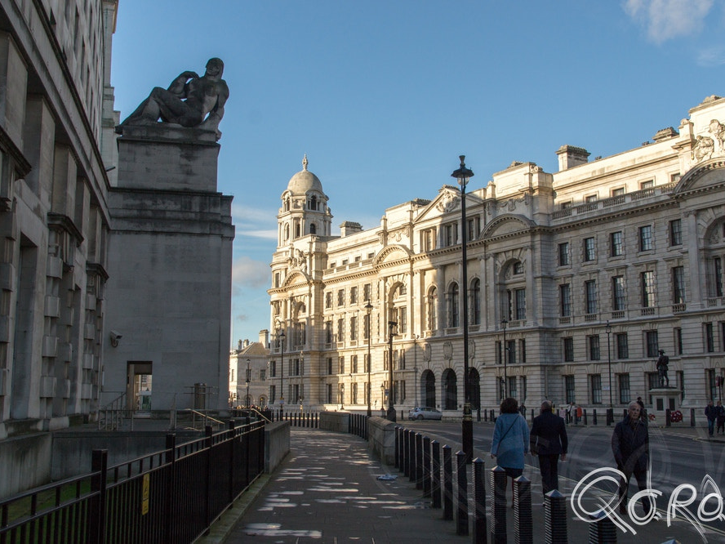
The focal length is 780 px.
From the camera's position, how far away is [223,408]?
27.9 metres

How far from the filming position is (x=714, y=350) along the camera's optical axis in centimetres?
5029

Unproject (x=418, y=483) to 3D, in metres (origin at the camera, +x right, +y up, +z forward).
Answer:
(1.11, -4.20, 15.54)

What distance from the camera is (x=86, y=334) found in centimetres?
2325

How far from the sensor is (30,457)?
15.2 m

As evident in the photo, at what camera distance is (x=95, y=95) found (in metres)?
33.6

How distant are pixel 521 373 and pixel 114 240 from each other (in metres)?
44.8

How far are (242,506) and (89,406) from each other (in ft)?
44.2

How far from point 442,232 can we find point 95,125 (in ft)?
162

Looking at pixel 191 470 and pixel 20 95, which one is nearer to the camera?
pixel 191 470

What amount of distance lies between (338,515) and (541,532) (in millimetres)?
3155

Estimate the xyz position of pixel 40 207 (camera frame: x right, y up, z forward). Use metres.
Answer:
(-7.01, 1.39, 17.02)

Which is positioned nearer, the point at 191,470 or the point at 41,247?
the point at 191,470

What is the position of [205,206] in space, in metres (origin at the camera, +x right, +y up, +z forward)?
(-5.80, 2.43, 28.84)

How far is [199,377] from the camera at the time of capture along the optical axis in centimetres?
2759

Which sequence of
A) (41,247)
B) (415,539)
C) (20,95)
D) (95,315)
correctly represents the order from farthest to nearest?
(95,315), (41,247), (20,95), (415,539)

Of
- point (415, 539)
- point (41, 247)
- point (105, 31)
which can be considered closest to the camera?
point (415, 539)

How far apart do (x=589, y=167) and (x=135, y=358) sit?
47.7m

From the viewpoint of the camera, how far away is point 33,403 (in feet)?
54.5

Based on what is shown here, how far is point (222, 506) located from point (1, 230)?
6744mm

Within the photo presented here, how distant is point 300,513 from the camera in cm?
1220

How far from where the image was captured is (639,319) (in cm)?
5820

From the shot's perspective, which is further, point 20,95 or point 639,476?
point 20,95
